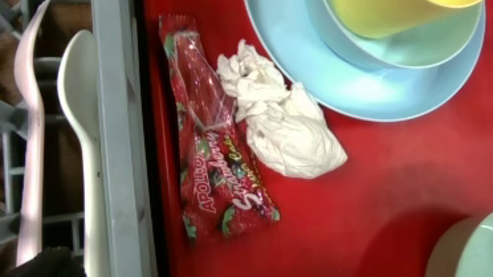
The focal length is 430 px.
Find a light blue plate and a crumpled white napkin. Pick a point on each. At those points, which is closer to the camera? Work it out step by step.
Light blue plate: pixel (289, 24), depth: about 28.2 cm
Crumpled white napkin: pixel (282, 123), depth: about 23.9 cm
Comparison: 23.9 < 28.2
Closer: crumpled white napkin
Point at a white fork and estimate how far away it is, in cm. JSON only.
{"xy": [33, 130], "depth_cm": 20.0}
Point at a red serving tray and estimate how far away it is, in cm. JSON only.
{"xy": [396, 196], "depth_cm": 29.4}
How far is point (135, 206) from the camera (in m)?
0.151
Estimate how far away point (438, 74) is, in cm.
30.6
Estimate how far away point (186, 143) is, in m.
0.245
